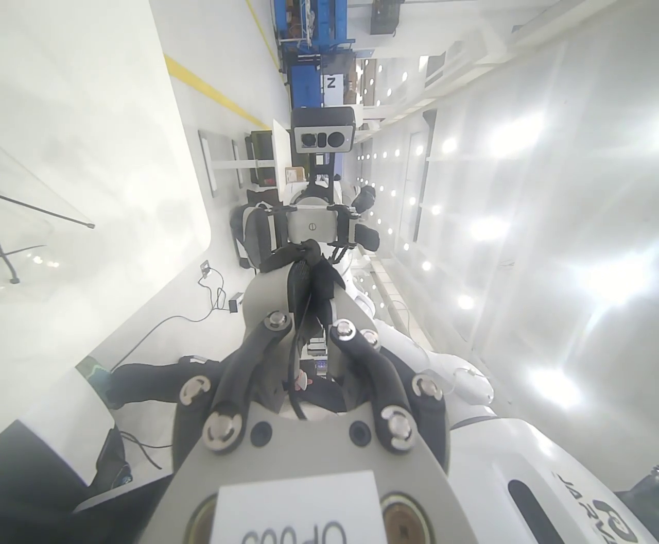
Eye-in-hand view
**the depth at the spot at pixel (184, 330) in feet? A rough figure will do. Return JSON.**
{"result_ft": 5}

**What is the Euclidean distance between the spot at pixel (427, 316) and the spot at pixel (550, 134) in feet? A rough figure will do. Return JSON.**
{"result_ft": 12}

**In three-dimensional space, how far apart are the spot at pixel (249, 345) and the spot at pixel (184, 330) in feet? A rough figure will do. Return JSON.**
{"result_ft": 6}

**please estimate depth for the spot at pixel (427, 316)
I need it in feet. A rough figure will do. Return JSON.**
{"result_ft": 18}

**The spot at pixel (305, 118) to the spot at pixel (508, 248), how far in feet? A rough figure will do. Return JSON.**
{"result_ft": 16}

**Estimate depth: the spot at pixel (508, 248). I need it in feet. A rough figure will do. Return JSON.**
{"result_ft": 13}

**Estimate the camera's range to the spot at pixel (165, 360). I need it in feet. A rough figure will do. Return JSON.**
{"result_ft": 4}

